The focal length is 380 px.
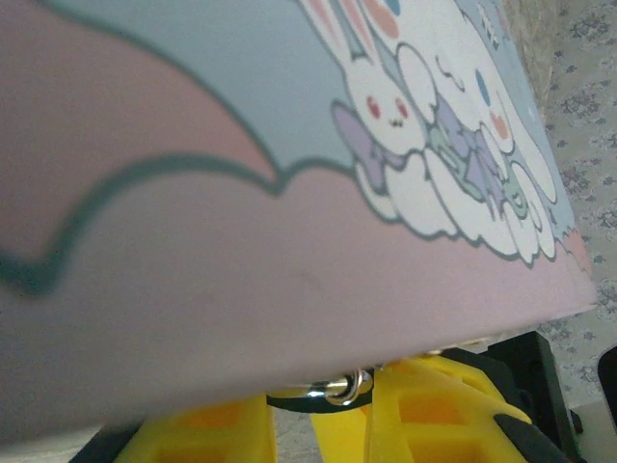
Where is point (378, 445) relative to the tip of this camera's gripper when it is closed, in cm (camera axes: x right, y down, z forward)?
(0.9, -0.2, -3.6)

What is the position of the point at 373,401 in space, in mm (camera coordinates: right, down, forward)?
(11, 31, 69)

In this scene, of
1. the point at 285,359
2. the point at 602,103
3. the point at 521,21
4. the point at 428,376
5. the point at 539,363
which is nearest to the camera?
the point at 285,359

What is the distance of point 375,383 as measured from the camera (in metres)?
0.072

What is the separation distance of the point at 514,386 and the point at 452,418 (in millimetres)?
95

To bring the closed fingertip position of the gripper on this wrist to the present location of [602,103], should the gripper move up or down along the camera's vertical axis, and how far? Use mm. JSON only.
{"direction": "up", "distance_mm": 227}

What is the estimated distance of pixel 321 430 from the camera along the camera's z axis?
121 mm

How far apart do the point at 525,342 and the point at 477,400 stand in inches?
4.43

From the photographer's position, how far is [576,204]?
1.890ft

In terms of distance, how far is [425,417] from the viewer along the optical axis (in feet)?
0.211

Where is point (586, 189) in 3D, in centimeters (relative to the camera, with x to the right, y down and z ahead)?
(41.5, -6.5, 56.8)

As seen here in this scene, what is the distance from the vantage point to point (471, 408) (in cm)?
6.3

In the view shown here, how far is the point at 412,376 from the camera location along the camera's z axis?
0.074m

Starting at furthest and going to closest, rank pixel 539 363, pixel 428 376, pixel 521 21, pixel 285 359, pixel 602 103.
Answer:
pixel 602 103 → pixel 521 21 → pixel 539 363 → pixel 428 376 → pixel 285 359

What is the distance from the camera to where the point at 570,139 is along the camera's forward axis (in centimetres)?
58.3

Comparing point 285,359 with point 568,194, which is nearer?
point 285,359

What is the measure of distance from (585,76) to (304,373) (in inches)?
28.20

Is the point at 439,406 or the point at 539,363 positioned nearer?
the point at 439,406

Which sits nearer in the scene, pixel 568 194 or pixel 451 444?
pixel 451 444

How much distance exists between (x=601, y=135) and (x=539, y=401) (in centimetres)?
58.0

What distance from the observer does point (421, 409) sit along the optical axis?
0.066m

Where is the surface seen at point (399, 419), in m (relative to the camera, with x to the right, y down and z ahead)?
(0.015, 0.032, 0.064)

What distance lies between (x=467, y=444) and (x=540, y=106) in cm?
58.5

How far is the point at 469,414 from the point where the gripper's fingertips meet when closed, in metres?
0.040

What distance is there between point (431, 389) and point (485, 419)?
0.011 m

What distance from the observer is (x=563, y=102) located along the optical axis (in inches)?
23.23

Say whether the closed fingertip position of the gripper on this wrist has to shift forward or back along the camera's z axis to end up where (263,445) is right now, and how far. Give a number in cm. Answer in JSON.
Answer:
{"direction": "back", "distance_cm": 3.6}
